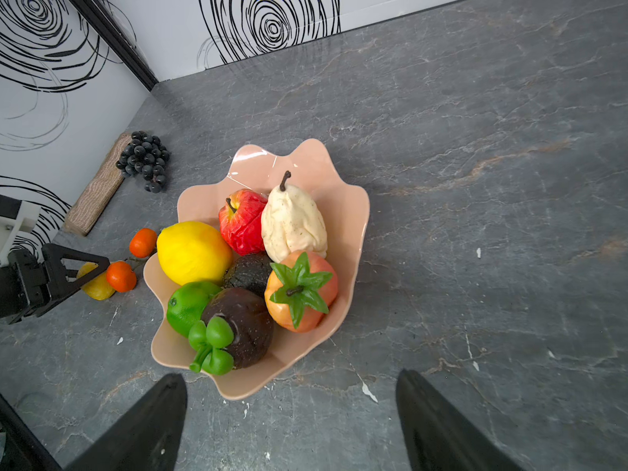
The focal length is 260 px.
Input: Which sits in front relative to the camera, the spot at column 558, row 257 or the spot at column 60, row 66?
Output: spot at column 558, row 257
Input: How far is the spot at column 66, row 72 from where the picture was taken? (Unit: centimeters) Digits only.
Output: 57.1
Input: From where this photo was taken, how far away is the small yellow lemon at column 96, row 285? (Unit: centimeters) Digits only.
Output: 35.5
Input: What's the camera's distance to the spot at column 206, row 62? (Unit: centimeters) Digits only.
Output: 66.1
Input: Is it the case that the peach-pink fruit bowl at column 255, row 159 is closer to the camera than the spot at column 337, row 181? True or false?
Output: False.
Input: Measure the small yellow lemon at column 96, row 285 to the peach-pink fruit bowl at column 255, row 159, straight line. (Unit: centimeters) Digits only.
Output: 29.1
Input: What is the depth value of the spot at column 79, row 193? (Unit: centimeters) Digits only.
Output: 61.2
